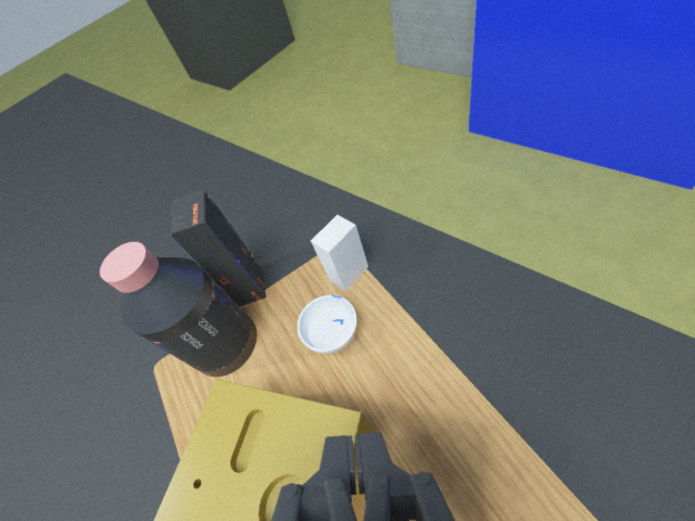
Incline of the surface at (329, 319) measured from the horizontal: 0°
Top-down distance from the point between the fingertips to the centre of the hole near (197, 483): 0.10 m
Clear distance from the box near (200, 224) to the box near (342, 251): 0.06 m
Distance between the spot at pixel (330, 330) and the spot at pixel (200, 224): 0.13 m
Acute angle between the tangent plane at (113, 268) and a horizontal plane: 0°
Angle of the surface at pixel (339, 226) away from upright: 90°
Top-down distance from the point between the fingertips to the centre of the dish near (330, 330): 0.12 m
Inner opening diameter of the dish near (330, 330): 0.05 m
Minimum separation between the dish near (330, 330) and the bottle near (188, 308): 0.04 m
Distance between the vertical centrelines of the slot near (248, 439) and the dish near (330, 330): 0.10 m
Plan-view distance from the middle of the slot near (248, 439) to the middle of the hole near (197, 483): 0.04 m
